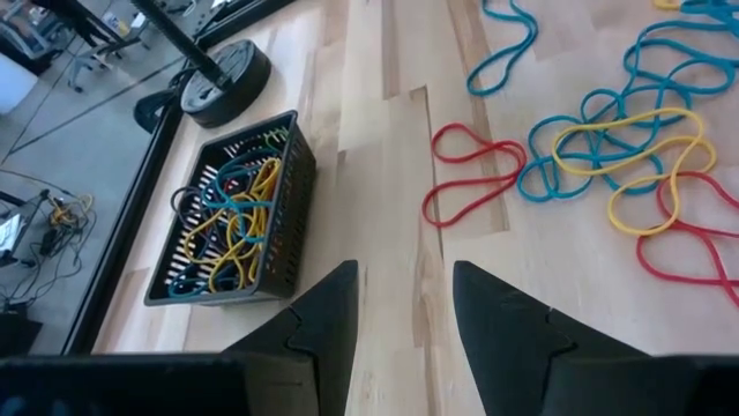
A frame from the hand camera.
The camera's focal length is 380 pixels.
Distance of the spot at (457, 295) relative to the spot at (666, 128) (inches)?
7.8 in
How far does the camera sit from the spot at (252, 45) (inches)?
18.3 in
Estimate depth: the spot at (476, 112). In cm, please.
28.4 cm
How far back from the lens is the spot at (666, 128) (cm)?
21.3 cm
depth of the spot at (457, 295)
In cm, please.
9.9 cm
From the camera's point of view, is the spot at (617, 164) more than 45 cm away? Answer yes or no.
no
